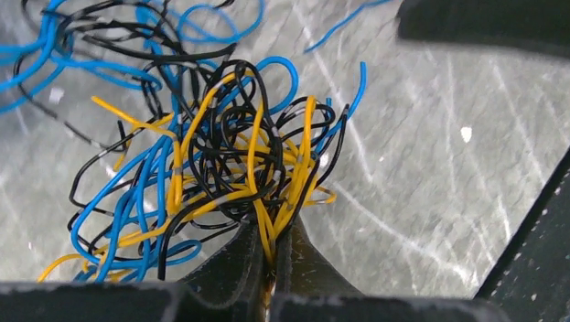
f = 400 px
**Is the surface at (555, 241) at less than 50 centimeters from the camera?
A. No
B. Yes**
B

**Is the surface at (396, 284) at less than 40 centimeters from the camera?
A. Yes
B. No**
A

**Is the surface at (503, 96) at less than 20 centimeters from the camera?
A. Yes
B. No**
B

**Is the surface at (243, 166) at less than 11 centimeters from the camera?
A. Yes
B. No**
B

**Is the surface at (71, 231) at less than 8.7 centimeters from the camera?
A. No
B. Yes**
A

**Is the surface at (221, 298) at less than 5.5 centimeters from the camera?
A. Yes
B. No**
B

